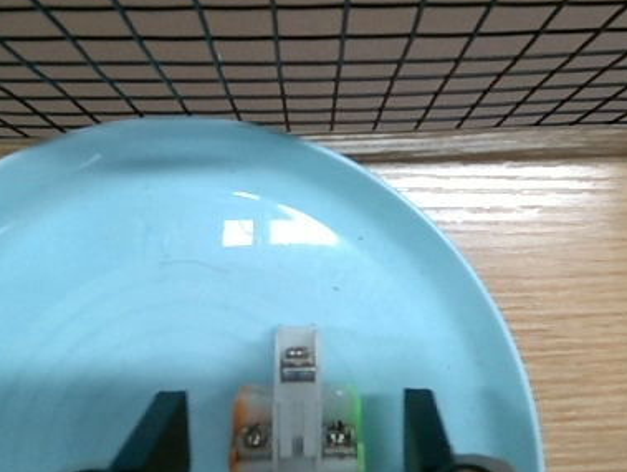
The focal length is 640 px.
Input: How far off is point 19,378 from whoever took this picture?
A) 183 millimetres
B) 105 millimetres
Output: A)
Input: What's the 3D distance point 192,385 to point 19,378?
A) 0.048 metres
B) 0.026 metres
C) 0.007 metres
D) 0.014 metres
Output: A)
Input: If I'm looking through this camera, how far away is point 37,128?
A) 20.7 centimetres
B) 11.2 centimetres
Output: A)
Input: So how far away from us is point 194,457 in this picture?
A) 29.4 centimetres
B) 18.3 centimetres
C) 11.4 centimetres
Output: B)
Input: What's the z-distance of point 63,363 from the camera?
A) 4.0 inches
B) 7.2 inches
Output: B)
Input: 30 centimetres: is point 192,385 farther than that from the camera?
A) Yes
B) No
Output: B)
